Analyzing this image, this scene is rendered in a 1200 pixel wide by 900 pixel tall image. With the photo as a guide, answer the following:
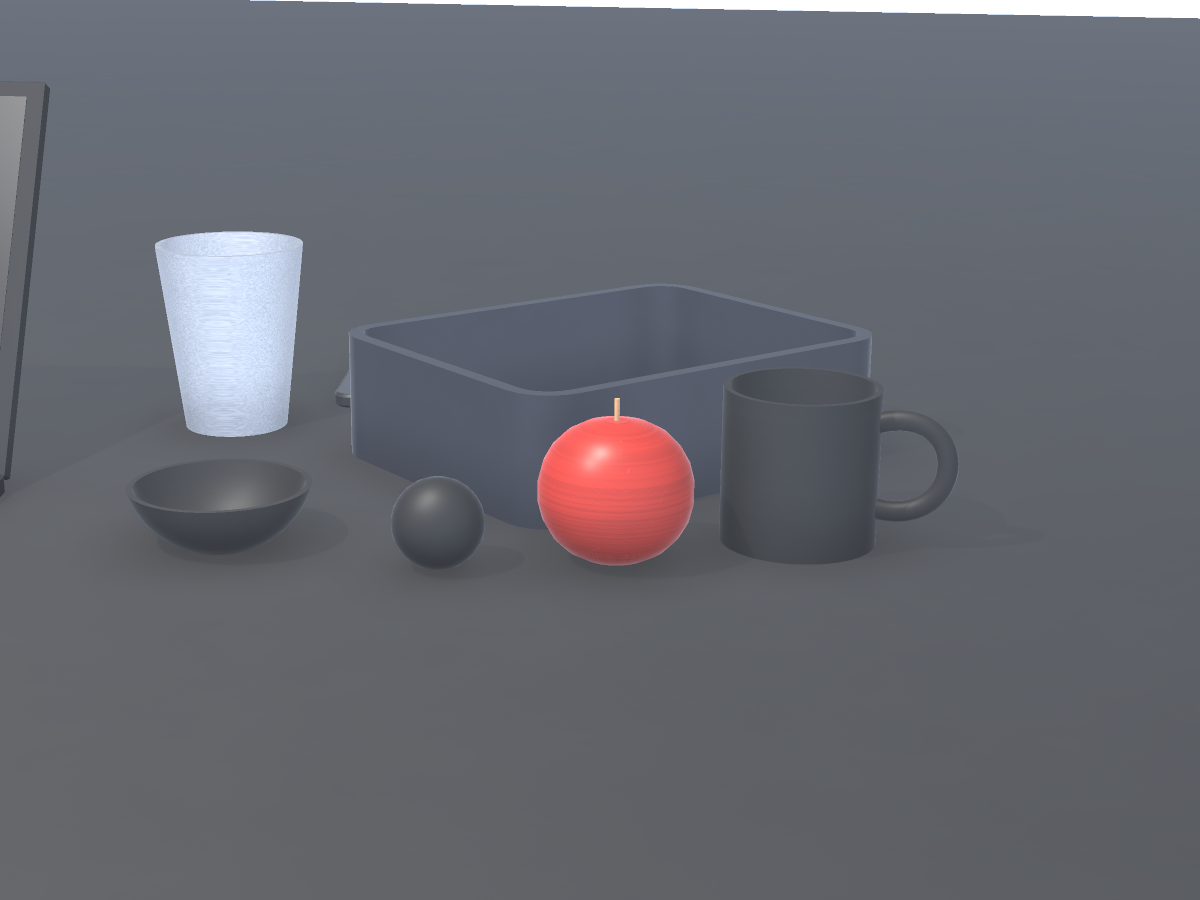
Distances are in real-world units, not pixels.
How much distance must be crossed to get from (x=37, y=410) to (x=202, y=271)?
16.3 cm

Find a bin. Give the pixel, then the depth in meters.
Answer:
(561,352), 1.128 meters

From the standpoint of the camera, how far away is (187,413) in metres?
1.08

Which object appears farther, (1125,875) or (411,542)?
(411,542)

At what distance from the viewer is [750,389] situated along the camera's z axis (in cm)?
91.9

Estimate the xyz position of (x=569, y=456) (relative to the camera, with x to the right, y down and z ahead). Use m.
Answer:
(-0.014, 0.003, 0.847)

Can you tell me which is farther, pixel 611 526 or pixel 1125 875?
pixel 611 526

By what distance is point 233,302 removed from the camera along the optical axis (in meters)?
1.04

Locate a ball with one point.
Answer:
(437, 523)

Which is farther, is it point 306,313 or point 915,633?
point 306,313

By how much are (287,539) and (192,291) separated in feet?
0.67

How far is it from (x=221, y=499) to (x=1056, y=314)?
73.1 cm

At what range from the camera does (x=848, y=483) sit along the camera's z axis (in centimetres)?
87.1

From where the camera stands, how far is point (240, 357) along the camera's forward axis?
1.06 m

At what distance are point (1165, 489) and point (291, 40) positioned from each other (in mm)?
3299

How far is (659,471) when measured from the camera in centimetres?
84.3

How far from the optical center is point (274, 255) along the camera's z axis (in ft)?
3.43

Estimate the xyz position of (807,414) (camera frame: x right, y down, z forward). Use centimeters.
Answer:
(9.4, -1.6, 85.6)

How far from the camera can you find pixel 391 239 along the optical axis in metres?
1.70
